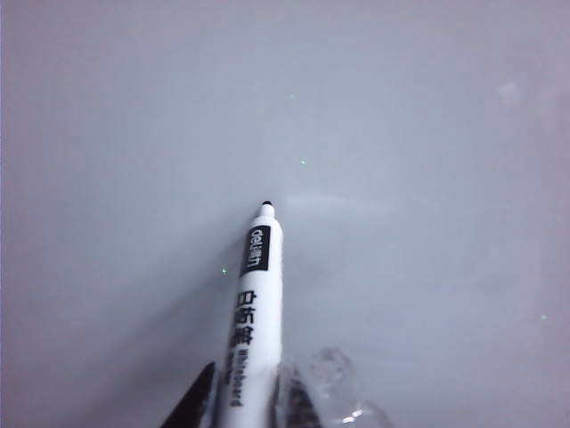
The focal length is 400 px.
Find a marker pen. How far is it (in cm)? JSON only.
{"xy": [248, 379], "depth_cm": 9.2}
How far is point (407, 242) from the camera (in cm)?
16.3
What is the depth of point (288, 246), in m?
0.17
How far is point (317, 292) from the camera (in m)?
0.17
